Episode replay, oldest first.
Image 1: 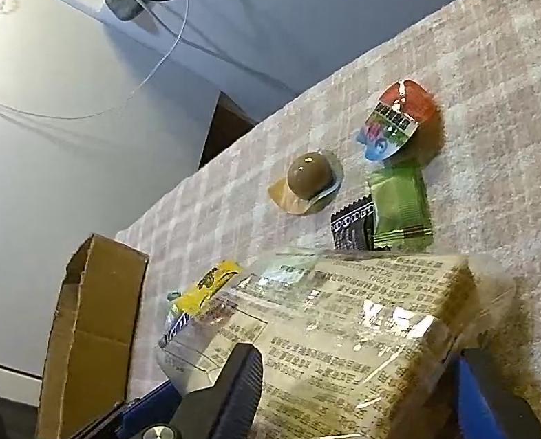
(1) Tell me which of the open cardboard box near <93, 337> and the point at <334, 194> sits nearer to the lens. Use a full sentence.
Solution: Of the open cardboard box near <93, 337> and the point at <334, 194>, the lower depth value goes to the point at <334, 194>.
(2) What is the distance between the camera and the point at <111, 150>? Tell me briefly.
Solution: The point at <111, 150> sits 68.5 centimeters from the camera.
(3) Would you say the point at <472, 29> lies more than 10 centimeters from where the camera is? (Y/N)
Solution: Y.
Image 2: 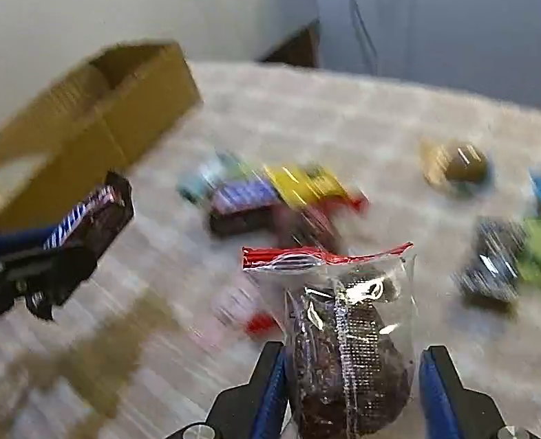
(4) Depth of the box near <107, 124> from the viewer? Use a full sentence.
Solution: The box near <107, 124> appears at a camera distance of 31.2 centimeters.
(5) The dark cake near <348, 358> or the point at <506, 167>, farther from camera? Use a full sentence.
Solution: Of the dark cake near <348, 358> and the point at <506, 167>, the one with the larger depth is the point at <506, 167>.
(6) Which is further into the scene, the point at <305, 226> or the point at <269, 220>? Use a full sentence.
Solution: Of the pair the point at <305, 226> and the point at <269, 220>, the one farther out is the point at <269, 220>.
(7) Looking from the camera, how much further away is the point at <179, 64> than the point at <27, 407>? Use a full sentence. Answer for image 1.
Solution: How much farther the point at <179, 64> is than the point at <27, 407> from the camera: 34.3 centimeters.
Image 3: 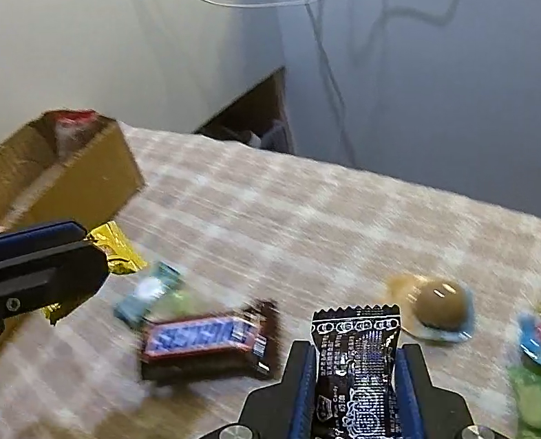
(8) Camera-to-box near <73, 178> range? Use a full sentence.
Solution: The box near <73, 178> appears at a camera distance of 28.2 centimeters.
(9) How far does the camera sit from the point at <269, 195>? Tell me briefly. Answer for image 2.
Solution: The point at <269, 195> sits 24.3 centimeters from the camera.
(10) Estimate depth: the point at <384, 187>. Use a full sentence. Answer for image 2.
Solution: Judging by eye, the point at <384, 187> is 24.8 centimeters from the camera.
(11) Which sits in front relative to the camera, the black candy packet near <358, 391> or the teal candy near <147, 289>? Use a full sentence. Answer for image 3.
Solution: Between the teal candy near <147, 289> and the black candy packet near <358, 391>, the nearer to the camera turns out to be the black candy packet.
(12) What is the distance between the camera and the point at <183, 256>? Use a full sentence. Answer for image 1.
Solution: Along the camera's viewing axis, the point at <183, 256> is 35.7 centimeters out.
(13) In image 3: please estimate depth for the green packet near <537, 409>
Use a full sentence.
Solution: The green packet near <537, 409> lies at roughly 14.3 centimeters from the camera.
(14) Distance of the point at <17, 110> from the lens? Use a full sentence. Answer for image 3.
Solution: The camera sees the point at <17, 110> at a depth of 43.0 centimeters.
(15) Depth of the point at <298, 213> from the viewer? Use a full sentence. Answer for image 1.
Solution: Measured from the camera, the point at <298, 213> is 24.3 centimeters away.
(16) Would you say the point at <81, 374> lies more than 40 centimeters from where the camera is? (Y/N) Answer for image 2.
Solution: N.
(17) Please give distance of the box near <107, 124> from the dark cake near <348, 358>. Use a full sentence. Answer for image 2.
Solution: The actual distance between the box near <107, 124> and the dark cake near <348, 358> is close to 28.2 centimeters.
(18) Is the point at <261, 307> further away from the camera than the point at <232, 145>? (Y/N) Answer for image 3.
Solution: N.
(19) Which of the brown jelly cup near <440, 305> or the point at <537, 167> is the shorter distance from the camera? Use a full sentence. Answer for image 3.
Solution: Of the two, the brown jelly cup near <440, 305> and the point at <537, 167>, the one nearest the camera is the brown jelly cup near <440, 305>.
